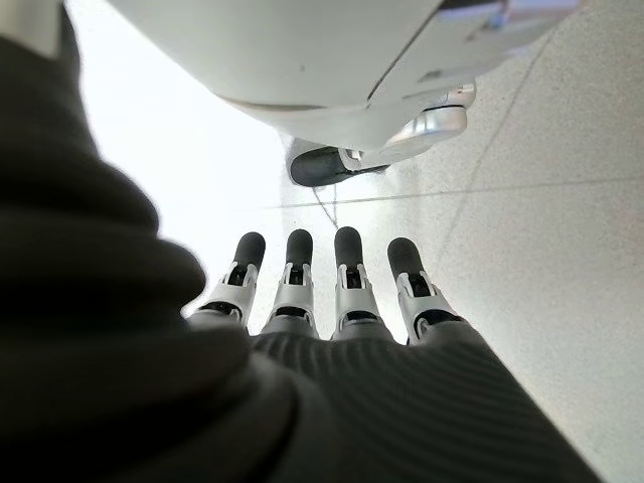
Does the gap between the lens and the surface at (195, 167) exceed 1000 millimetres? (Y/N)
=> N.
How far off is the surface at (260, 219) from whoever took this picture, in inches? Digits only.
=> 22.2
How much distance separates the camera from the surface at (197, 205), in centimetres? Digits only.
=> 55.6
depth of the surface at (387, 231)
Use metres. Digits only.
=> 0.566
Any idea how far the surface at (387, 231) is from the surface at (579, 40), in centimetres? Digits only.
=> 43.4
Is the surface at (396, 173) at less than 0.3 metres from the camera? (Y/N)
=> N.
